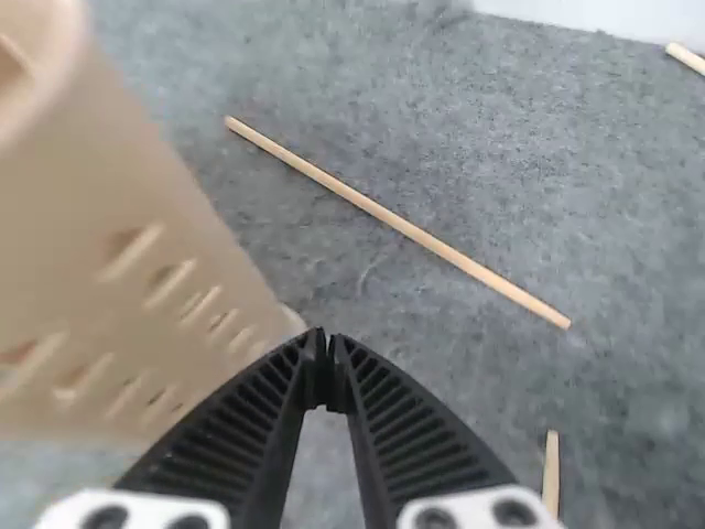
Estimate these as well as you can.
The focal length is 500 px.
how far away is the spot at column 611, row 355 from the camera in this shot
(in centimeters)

~20.6 centimeters.

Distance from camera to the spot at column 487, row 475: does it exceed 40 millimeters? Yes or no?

Yes.

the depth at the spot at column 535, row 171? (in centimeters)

~24.7 centimeters.

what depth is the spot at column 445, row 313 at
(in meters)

~0.226 meters.

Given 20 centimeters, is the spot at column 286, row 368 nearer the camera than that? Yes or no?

Yes.

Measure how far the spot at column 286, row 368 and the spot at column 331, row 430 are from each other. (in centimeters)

~11.3 centimeters.

